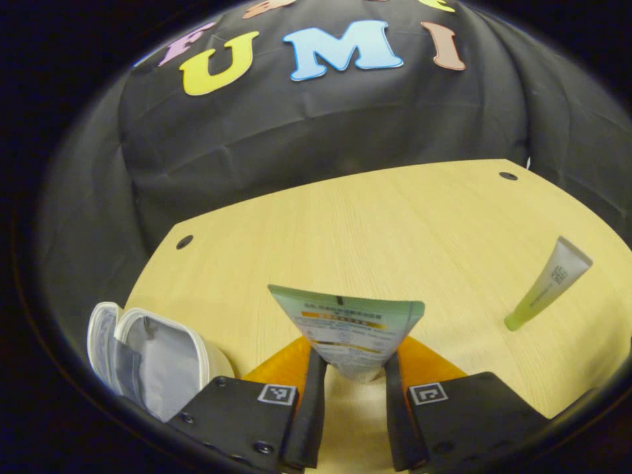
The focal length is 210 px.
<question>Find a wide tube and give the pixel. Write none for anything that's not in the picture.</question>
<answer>(348, 326)</answer>
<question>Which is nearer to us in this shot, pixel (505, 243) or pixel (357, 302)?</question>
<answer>pixel (357, 302)</answer>
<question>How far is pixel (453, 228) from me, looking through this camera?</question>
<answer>roughly 29.7cm</answer>
